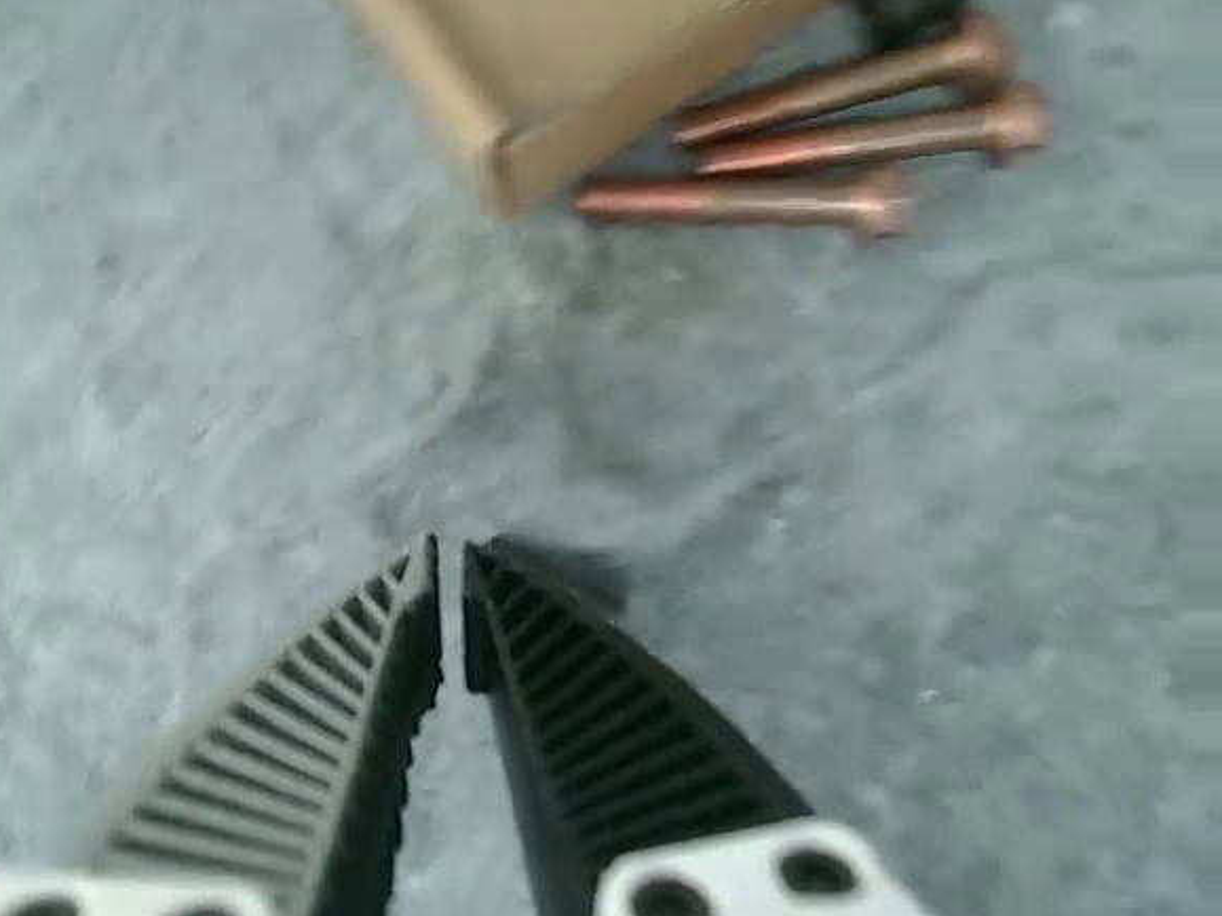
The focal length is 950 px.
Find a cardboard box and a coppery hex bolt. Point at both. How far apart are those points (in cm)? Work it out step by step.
Cardboard box: pixel (543, 55), depth ~ 24.1 cm
Coppery hex bolt: pixel (872, 203), depth ~ 21.8 cm
Offset across the image ~ 8.7 cm
Depth offset = 24.1 - 21.8 = 2.3 cm
Distance = sqrt(offset across the image**2 + depth offset**2) = sqrt(8.7**2 + 2.3**2) = 9.0 cm
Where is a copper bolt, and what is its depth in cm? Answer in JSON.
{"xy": [1003, 125], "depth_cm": 21.4}
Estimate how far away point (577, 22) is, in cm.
24.1
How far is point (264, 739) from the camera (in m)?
0.092
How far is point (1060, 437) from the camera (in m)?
0.210
